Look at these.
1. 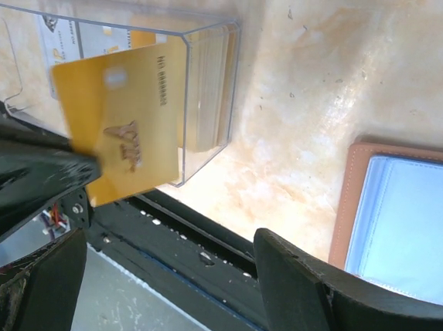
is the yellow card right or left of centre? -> left
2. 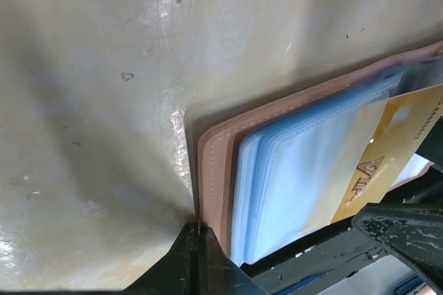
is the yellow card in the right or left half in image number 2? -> right
